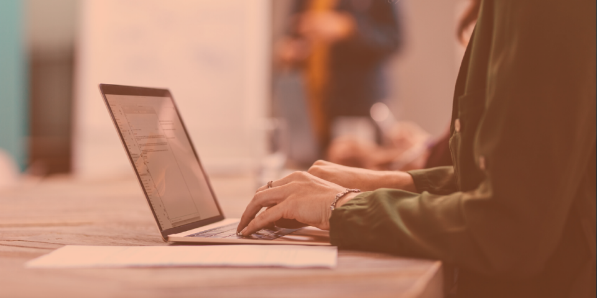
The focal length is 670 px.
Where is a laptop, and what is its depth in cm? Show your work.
Pixel: (179, 173)
Endpoints: (99, 85), (302, 244)
Apparent size = sqrt((302 - 99)^2 + (244 - 85)^2) = 258 px
Physical size ≈ 32.8 cm
Distance from the camera = focal length * physical size / apparent size = 670 * 32.8 / 258 = 85.2 cm
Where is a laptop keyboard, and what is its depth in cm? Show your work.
Pixel: (232, 233)
Endpoints: (186, 236), (297, 228)
Apparent size = sqrt((297 - 186)^2 + (236 - 228)^2) = 111 px
Physical size ≈ 13.9 cm
Distance from the camera = focal length * physical size / apparent size = 670 * 13.9 / 111 = 83.9 cm
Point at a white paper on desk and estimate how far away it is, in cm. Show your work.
Pixel: (186, 255)
Endpoints: (25, 265), (336, 255)
Apparent size = sqrt((336 - 25)^2 + (265 - 255)^2) = 311 px
Physical size ≈ 32.5 cm
Distance from the camera = focal length * physical size / apparent size = 670 * 32.5 / 311 = 70.0 cm
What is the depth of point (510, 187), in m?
0.65
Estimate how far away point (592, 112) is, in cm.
66.7
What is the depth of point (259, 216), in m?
0.79
